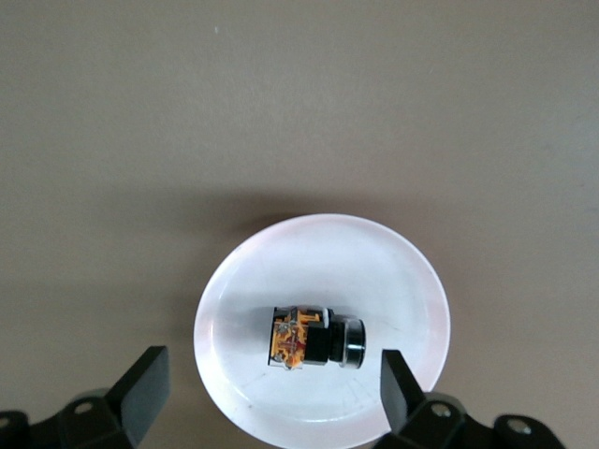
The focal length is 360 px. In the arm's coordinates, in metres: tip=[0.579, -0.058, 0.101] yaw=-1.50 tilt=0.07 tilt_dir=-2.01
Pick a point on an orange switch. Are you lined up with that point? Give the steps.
Orange switch: at (313, 340)
Going straight down, the gripper lands at: (276, 286)
Error right in the picture ≈ 0.024 m
Error up in the picture ≈ -0.031 m
Picture right, in the arm's axes = (cos(yaw), sin(yaw)) = (cos(-1.50), sin(-1.50)) = (0.071, -0.997)
Picture up, in the arm's axes = (-sin(yaw), cos(yaw)) = (0.997, 0.071)
Move = error right × picture right + error up × picture up = 0.024 × (0.071, -0.997) + (-0.031) × (0.997, 0.071) = (-0.029, -0.026) m
Goal = tip + move = (0.579, -0.058) + (-0.029, -0.026) = (0.550, -0.084) m
Distance to move = √((-0.029)² + (-0.026)²) = 0.039 m
Lined up (within 0.02 m)? 0.039 ≥ 0.02, so no
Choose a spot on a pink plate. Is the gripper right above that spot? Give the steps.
Pink plate: at (318, 258)
Going straight down, the gripper lands at: (276, 286)
Error right in the picture ≈ 0.031 m
Error up in the picture ≈ 0.020 m
Picture right, in the arm's axes = (cos(yaw), sin(yaw)) = (cos(-1.50), sin(-1.50)) = (0.071, -0.997)
Picture up, in the arm's axes = (-sin(yaw), cos(yaw)) = (0.997, 0.071)
Move = error right × picture right + error up × picture up = 0.031 × (0.071, -0.997) + 0.020 × (0.997, 0.071) = (0.022, -0.029) m
Goal = tip + move = (0.579, -0.058) + (0.022, -0.029) = (0.601, -0.087) m
Distance to move = √(0.022² + (-0.029)²) = 0.036 m
Lined up (within 0.02 m)? 0.036 ≥ 0.02, so no
